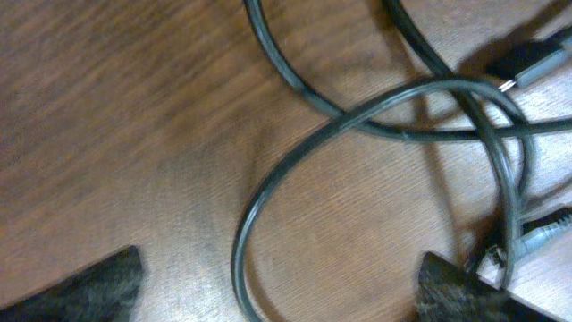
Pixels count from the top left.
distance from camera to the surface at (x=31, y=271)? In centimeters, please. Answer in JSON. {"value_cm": 13.1}
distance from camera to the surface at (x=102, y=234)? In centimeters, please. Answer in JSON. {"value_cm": 12.9}
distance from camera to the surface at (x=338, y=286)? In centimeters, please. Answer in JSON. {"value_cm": 15.3}
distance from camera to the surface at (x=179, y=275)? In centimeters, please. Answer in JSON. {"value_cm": 14.0}
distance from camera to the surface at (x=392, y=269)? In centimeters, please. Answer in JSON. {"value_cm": 15.3}
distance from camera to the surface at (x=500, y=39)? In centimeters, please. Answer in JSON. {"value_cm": 11.8}
